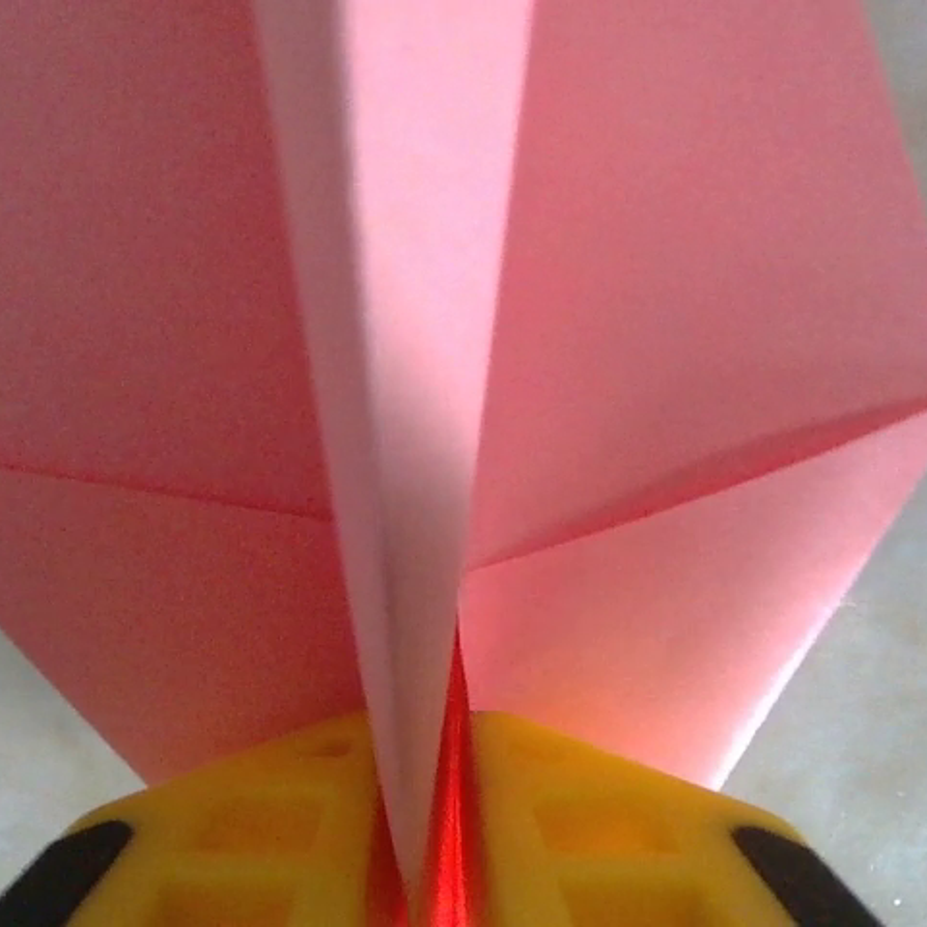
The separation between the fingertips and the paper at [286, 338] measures 0.052 m.
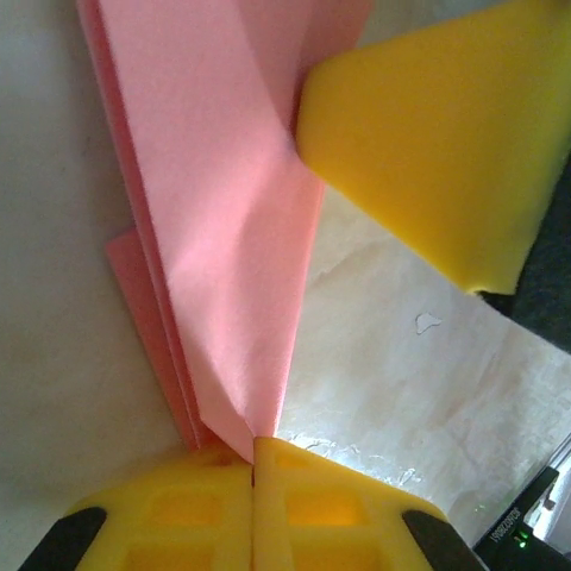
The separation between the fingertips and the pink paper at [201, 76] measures 0.071 m.
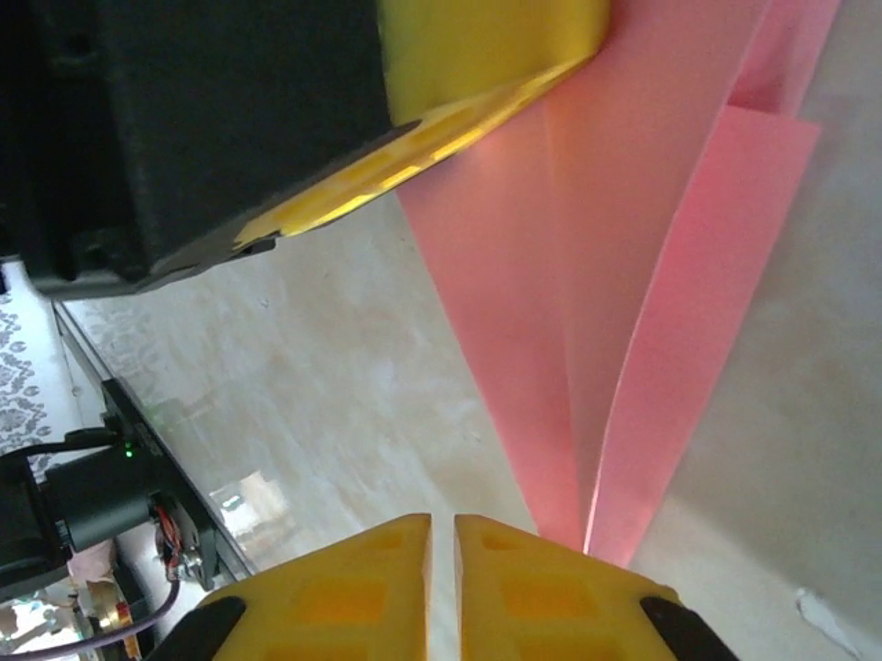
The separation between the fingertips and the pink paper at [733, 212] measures 0.069 m.
